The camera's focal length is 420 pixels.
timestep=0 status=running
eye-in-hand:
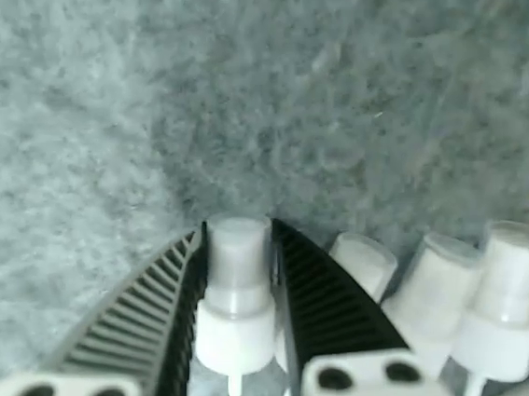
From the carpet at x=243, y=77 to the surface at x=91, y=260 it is 6.4 centimetres.
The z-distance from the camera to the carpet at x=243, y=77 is 10.1 centimetres.
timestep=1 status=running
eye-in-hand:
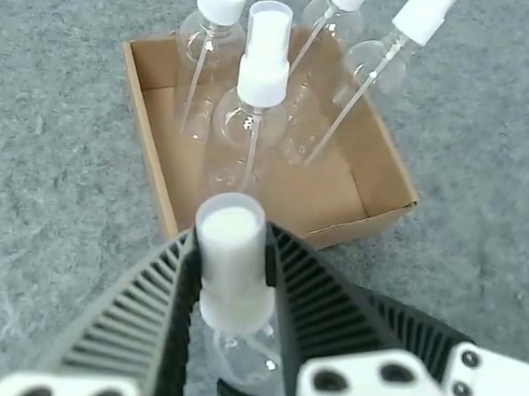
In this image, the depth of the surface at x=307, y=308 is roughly 9.3 centimetres.
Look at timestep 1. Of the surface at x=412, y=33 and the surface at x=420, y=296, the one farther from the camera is the surface at x=420, y=296.
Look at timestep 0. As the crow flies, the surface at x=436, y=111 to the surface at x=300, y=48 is 3.9 centimetres.
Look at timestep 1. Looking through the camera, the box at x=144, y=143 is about 22.9 centimetres away.
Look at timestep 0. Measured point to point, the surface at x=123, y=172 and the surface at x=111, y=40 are 3.2 centimetres apart.
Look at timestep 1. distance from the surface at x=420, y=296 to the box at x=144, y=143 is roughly 19.2 centimetres
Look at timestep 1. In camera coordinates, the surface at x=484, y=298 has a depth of 27.6 centimetres.
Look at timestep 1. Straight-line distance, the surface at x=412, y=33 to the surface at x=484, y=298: 17.4 centimetres.
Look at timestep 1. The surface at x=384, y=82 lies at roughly 25.0 centimetres from the camera.
